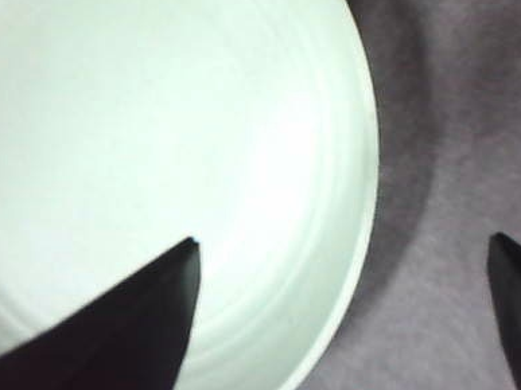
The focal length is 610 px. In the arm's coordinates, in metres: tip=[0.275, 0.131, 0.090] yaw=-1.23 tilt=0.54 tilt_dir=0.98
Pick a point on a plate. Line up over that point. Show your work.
Plate: at (137, 77)
Where the gripper would land: (416, 218)
Offset right in the picture ≈ -0.097 m
Offset up in the picture ≈ 0.044 m
Picture right, in the arm's axes = (cos(yaw), sin(yaw)) = (cos(-1.23), sin(-1.23)) = (0.334, -0.942)
Picture up, in the arm's axes = (-sin(yaw), cos(yaw)) = (0.942, 0.334)
Move = offset right · picture right + offset up · picture up = -0.097 · (0.334, -0.942) + 0.044 · (0.942, 0.334) = (0.009, 0.106) m
Goal = tip + move = (0.275, 0.131) + (0.009, 0.106) = (0.284, 0.237) m
Length of the move = √(0.009² + 0.106²) = 0.106 m
Lined up before moving (within 0.02 m)? 0.106 ≥ 0.02, so no
